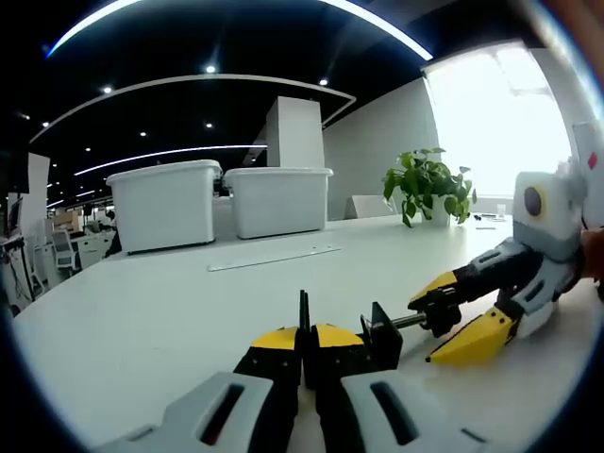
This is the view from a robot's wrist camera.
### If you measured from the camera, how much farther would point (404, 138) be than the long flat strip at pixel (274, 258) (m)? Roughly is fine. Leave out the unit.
2.0

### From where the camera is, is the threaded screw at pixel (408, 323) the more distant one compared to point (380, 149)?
no

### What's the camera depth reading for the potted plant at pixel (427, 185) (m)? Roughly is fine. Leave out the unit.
0.6

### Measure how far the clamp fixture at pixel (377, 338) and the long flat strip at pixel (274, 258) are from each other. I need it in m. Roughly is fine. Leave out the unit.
0.3

